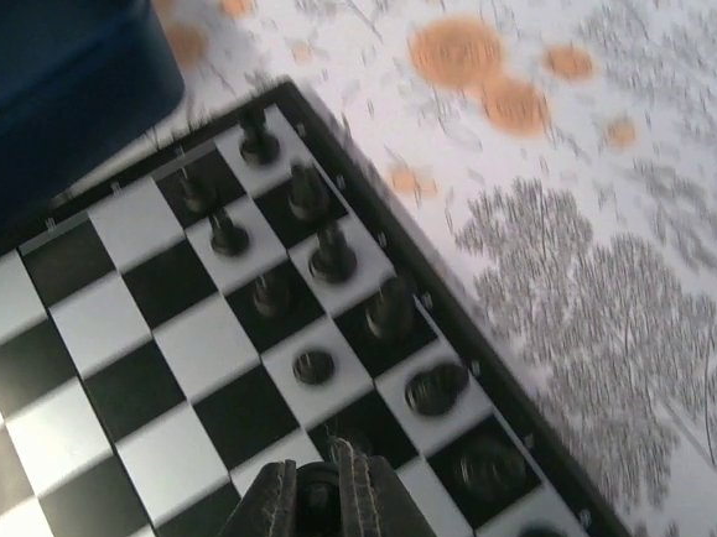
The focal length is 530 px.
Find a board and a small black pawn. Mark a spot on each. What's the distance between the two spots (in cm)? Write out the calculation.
Board: at (86, 399), depth ≈ 20.4 cm
Small black pawn: at (312, 364), depth ≈ 19.9 cm
Offset across the image ≈ 8.9 cm
Depth offset = 20.4 − 19.9 = 0.5 cm
Total distance = √(offset across the image² + depth offset²) = √(8.9² + 0.5²) = 8.9 cm
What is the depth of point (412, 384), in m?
0.195
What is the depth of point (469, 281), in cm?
23.1
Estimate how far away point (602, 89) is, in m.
0.257
